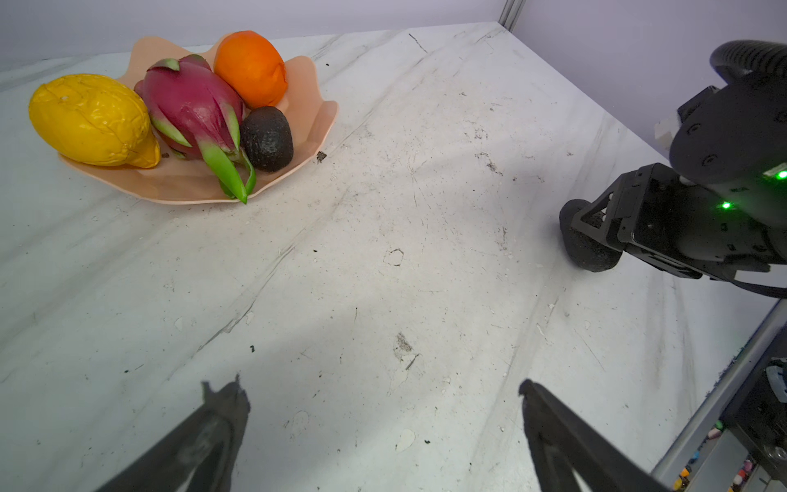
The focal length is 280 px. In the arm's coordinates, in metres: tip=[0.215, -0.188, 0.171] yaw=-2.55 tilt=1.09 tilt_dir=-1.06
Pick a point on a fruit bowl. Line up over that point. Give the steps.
Fruit bowl: at (181, 181)
Spot straight below the gripper: (355, 431)
Gap right in the image ≈ -0.193 m
Gap up in the image ≈ 0.201 m
Image right, in the arm's axes = (cos(yaw), sin(yaw)) = (cos(-2.55), sin(-2.55)) = (-0.830, -0.558)
Image up, in the arm's axes = (-sin(yaw), cos(yaw)) = (0.558, -0.830)
Move = gap right × image right + gap up × image up = -0.193 × (-0.830, -0.558) + 0.201 × (0.558, -0.830) = (0.272, -0.059) m
Target = tip + move = (0.215, -0.188) + (0.272, -0.059) = (0.487, -0.247) m
Distance to move = √(0.272² + (-0.059)²) = 0.278 m
Lined up already (within 0.02 m)? 0.278 ≥ 0.02, so no
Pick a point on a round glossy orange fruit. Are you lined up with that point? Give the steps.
Round glossy orange fruit: at (250, 64)
Spot straight below the gripper: (355, 431)
Gap right in the image ≈ -0.137 m
Gap up in the image ≈ 0.305 m
Image right, in the arm's axes = (cos(yaw), sin(yaw)) = (cos(-2.55), sin(-2.55)) = (-0.830, -0.558)
Image up, in the arm's axes = (-sin(yaw), cos(yaw)) = (0.558, -0.830)
Move = gap right × image right + gap up × image up = -0.137 × (-0.830, -0.558) + 0.305 × (0.558, -0.830) = (0.284, -0.177) m
Target = tip + move = (0.215, -0.188) + (0.284, -0.177) = (0.499, -0.365) m
Distance to move = √(0.284² + (-0.177)²) = 0.335 m
Lined up (within 0.02 m)? 0.335 ≥ 0.02, so no
